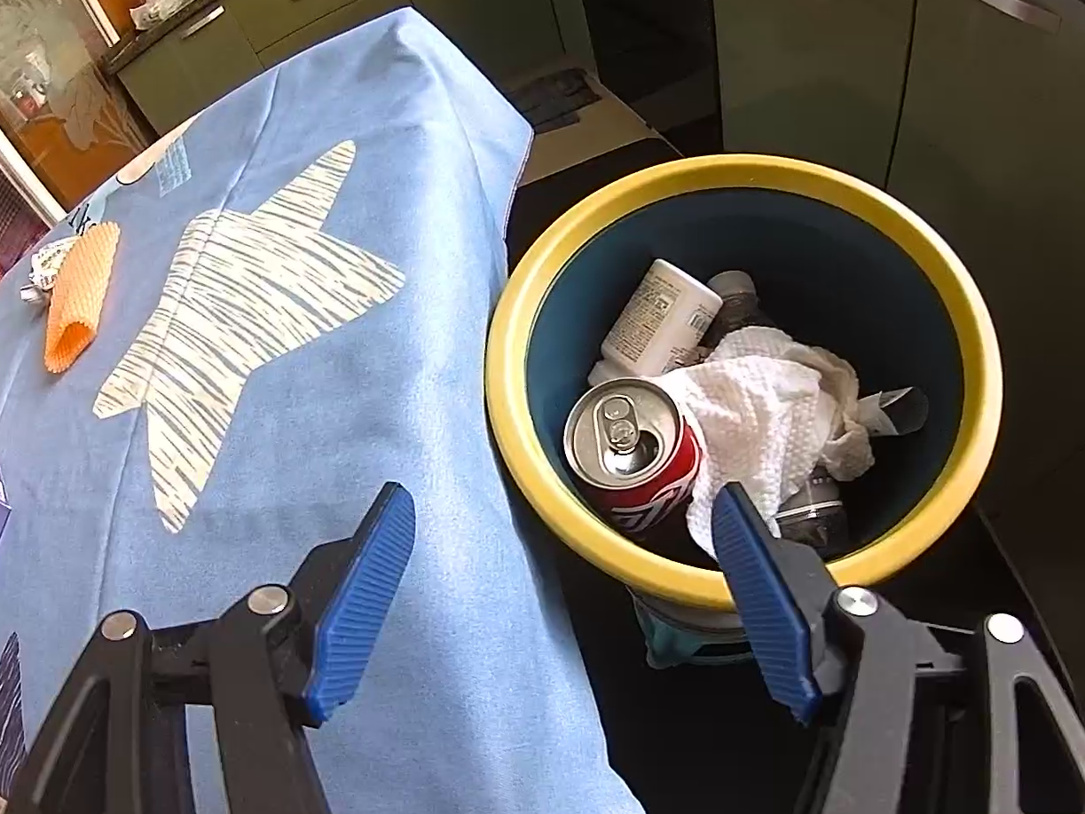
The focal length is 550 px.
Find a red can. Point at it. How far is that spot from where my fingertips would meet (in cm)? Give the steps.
Where the fingertips would meet: at (565, 507), depth ≈ 12.9 cm
Red can: at (633, 454), depth ≈ 23.7 cm
Forward = object depth - fingertip depth = 23.7 - 12.9 = 10.8 cm
Right of the fingertips ≈ 3.1 cm
Down from the fingertips ≈ 0.7 cm
Total distance = sqrt(forward^2 + right^2 + down^2) = sqrt(10.8^2 + 3.1^2 + 0.7^2) = 11.3 cm
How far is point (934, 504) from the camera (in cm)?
15.9
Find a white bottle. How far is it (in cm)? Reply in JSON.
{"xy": [667, 314], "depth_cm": 29.2}
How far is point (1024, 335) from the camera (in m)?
0.45
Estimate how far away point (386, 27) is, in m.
0.36
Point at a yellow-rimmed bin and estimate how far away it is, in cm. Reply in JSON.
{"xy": [845, 265], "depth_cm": 27.6}
